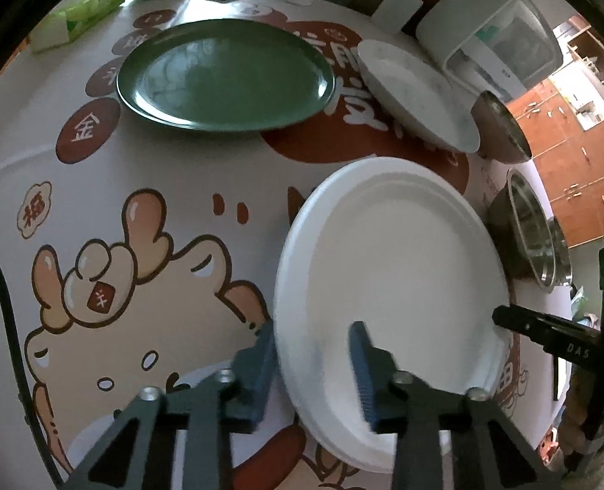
Ranking the point at 317,224 and the point at 463,140 by depth, the farther comes out as the point at 463,140.
Ranking the point at 329,52 and the point at 428,257 by depth, the farther comes out as the point at 329,52.
Ranking the point at 253,445 and the point at 309,67 by depth, the farther comes out as the point at 309,67.
The range from the camera to the point at 381,465 is 9.9 centimetres.
Measured in 3D, the distance from the point at 317,224 to the point at 428,257 is 10.2 centimetres.
